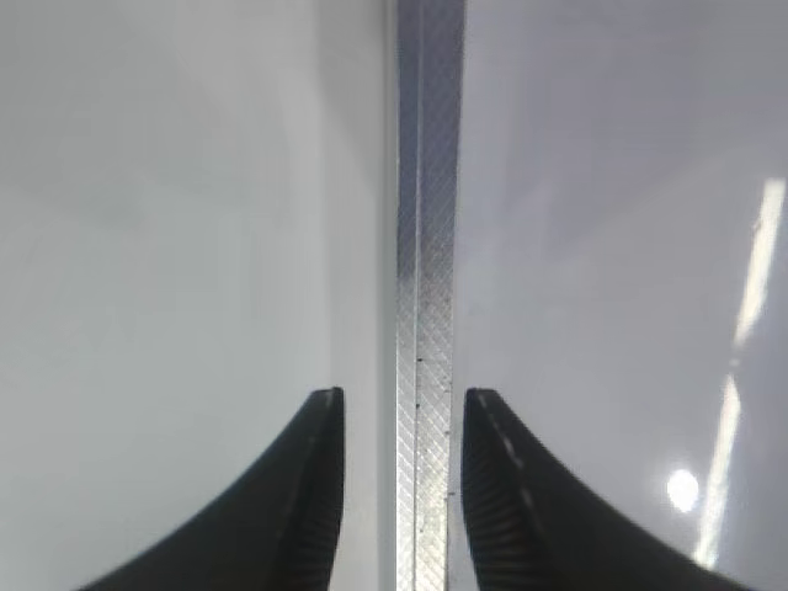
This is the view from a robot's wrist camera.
Q1. Is the metal strip at [431, 25] less than 3 inches away from the gripper tips or not?
A1. No

